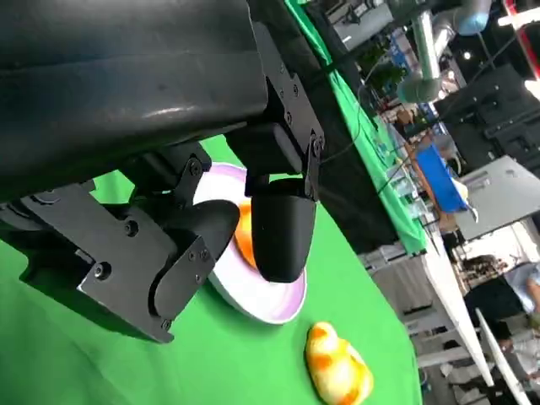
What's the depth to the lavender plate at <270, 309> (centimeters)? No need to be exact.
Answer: The camera is 37 cm from the lavender plate at <270, 309>.
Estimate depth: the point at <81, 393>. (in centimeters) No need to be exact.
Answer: The point at <81, 393> sits about 19 cm away.
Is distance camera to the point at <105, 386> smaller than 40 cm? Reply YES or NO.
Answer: YES.
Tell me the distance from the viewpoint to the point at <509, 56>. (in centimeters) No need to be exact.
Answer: It's 543 cm away.
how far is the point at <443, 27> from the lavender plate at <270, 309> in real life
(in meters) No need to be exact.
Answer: They're about 1.82 m apart.
